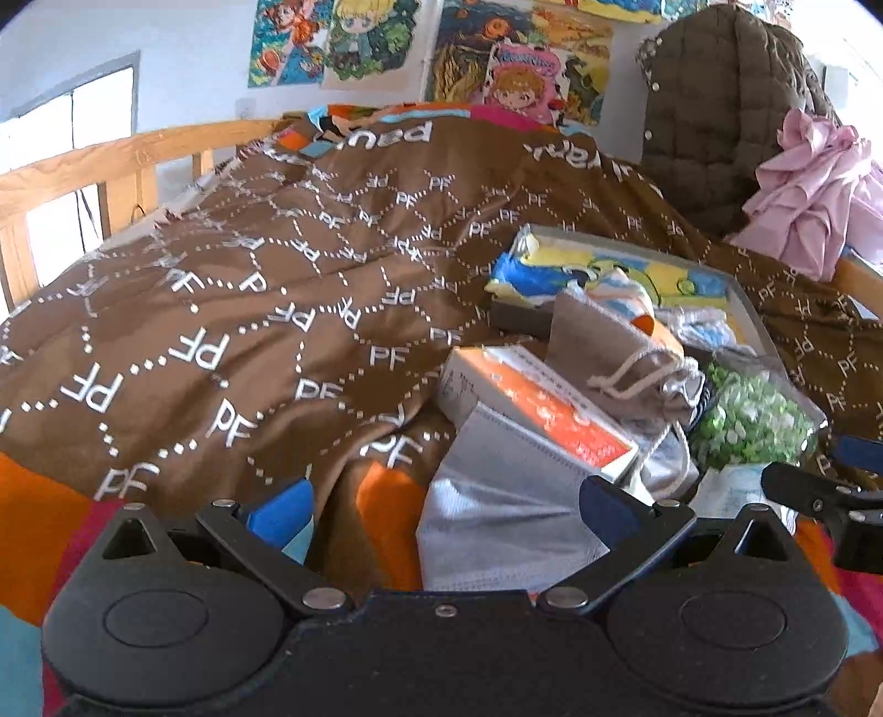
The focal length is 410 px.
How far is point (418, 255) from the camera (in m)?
0.510
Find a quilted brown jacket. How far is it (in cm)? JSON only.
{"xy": [723, 116], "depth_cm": 61.5}
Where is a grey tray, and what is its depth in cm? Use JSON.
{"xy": [745, 309], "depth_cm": 46.9}
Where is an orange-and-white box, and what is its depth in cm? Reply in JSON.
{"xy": [547, 413], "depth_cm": 24.5}
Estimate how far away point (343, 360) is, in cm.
32.0
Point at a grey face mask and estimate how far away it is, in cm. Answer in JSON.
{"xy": [497, 513], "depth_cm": 18.0}
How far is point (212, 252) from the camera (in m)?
0.297
